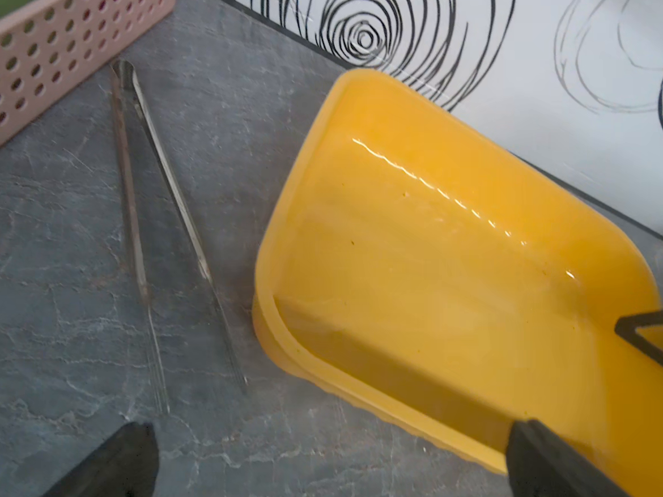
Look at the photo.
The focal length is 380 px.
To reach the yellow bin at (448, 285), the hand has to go right.
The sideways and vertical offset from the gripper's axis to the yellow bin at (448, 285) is 4.2 inches right and 4.5 inches down.
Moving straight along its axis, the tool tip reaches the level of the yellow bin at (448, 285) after 8.6 inches.
